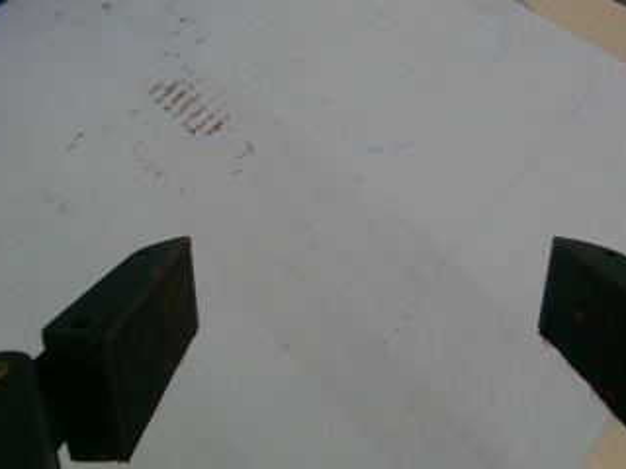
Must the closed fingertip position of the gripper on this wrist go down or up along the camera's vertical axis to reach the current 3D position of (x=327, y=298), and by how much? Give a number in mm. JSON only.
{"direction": "down", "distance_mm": 31}

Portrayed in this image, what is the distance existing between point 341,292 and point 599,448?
154 millimetres

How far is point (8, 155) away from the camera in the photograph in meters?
0.30

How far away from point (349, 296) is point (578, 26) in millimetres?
280

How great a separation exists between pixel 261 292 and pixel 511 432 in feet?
0.51

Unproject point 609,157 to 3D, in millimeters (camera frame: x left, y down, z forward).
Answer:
(-196, -51, 273)

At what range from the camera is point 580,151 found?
0.28m

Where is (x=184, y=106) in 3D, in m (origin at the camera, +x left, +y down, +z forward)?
(0.093, -0.093, 0.313)

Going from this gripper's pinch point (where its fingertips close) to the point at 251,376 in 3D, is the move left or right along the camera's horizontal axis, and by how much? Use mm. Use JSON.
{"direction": "left", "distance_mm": 47}

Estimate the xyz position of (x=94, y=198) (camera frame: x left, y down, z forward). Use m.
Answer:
(0.145, -0.024, 0.288)

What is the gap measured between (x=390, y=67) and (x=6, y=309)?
11.87 inches

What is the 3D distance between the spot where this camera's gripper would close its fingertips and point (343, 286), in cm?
14.2

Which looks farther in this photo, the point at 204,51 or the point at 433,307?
the point at 204,51

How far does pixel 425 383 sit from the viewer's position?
0.744 feet

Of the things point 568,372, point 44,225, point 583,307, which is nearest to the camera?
point 583,307

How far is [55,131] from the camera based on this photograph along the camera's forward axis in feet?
1.02

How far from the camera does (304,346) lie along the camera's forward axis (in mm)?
240

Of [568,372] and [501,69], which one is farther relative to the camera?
[501,69]

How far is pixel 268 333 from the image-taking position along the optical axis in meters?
0.24

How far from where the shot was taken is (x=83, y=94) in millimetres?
320

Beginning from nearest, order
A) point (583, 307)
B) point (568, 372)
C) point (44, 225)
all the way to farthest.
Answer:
point (583, 307)
point (568, 372)
point (44, 225)

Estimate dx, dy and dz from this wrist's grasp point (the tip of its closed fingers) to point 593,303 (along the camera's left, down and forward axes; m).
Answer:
(-0.042, 0.007, -0.031)

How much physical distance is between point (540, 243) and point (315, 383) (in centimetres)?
15.8

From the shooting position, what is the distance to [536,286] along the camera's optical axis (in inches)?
9.56

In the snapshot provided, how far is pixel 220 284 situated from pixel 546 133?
23.8cm

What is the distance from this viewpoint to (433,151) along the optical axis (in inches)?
11.18

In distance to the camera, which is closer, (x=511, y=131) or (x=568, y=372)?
(x=568, y=372)
